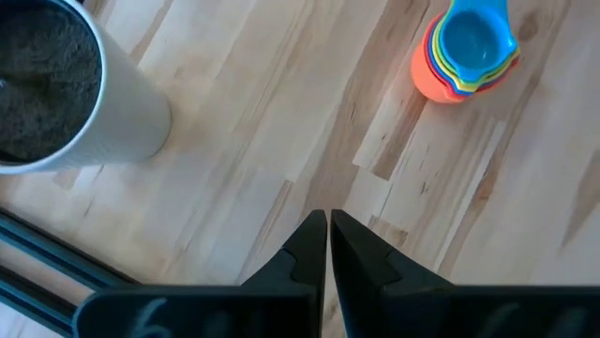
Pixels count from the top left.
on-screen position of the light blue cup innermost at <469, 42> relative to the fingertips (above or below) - above
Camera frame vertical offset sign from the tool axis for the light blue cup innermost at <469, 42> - up
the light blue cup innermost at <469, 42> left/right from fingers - 13.7cm right
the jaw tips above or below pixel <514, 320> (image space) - above
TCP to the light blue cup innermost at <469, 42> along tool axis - 19.3cm
